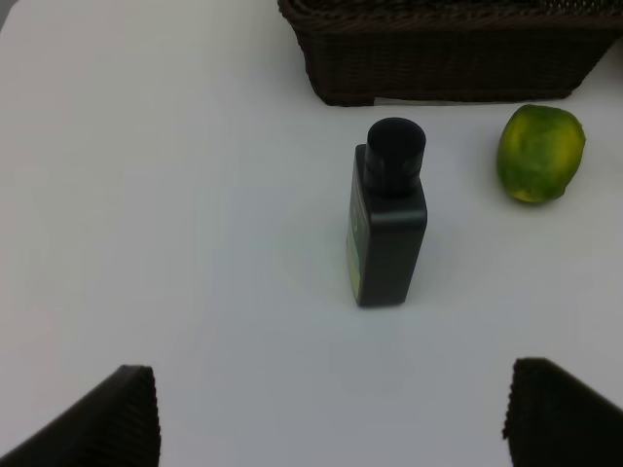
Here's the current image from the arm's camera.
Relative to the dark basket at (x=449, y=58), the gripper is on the left.
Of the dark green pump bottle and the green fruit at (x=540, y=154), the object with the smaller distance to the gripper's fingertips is the dark green pump bottle.
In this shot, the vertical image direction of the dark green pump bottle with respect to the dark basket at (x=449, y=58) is down.
